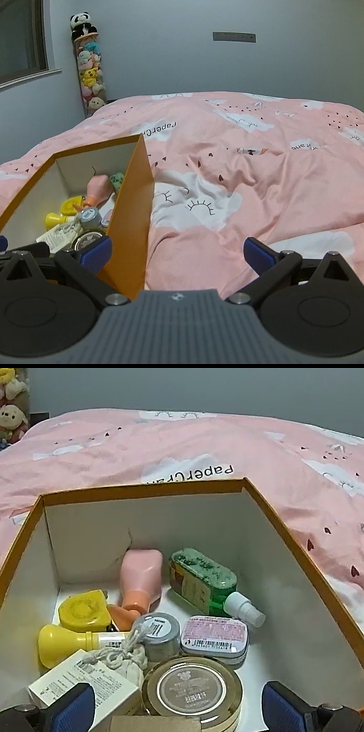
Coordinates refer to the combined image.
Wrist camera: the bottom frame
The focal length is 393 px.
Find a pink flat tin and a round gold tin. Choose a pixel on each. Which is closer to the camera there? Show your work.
Pink flat tin: at (214, 635), depth ≈ 32.7 cm
Round gold tin: at (191, 698), depth ≈ 26.5 cm
Comparison: 26.5 < 32.7
Closer to the camera: round gold tin
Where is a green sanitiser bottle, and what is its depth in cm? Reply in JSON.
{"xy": [201, 578], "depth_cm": 35.9}
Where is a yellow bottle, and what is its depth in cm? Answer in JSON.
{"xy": [64, 646], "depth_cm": 30.6}
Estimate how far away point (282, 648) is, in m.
0.307
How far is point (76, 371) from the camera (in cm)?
180.2
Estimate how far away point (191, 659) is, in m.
0.294
